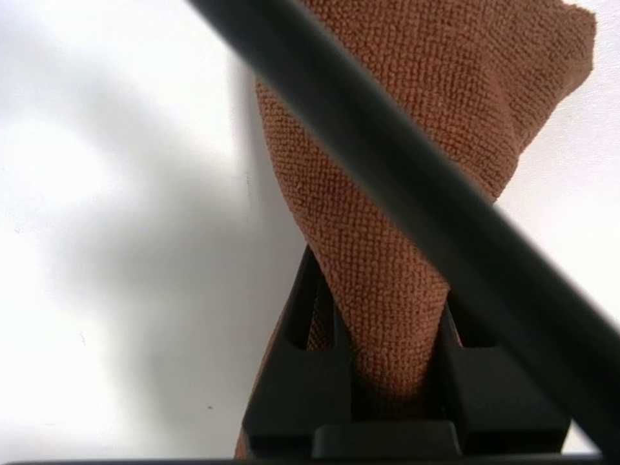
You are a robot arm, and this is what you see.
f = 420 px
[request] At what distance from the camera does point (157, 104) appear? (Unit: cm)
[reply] Approx. 13.6 centimetres
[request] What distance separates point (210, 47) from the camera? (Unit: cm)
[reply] Approx. 12.7 centimetres
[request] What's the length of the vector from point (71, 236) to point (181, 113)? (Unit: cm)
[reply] Approx. 6.4 centimetres
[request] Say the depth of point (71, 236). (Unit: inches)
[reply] Approx. 6.2 inches
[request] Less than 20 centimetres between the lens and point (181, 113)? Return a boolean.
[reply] True
